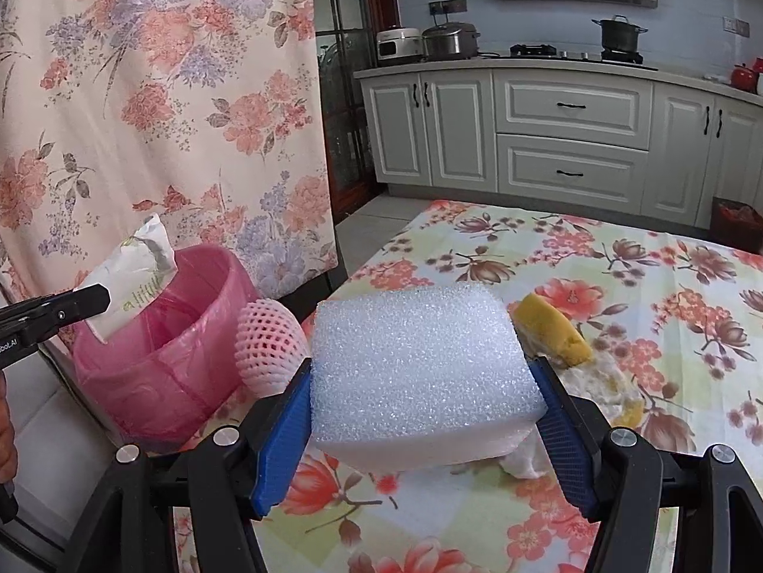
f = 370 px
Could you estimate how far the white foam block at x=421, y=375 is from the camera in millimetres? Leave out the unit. 103
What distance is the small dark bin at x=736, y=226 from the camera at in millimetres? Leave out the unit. 1078
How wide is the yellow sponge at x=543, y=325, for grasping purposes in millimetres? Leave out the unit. 30
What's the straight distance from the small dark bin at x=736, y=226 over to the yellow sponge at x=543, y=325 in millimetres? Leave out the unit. 1462
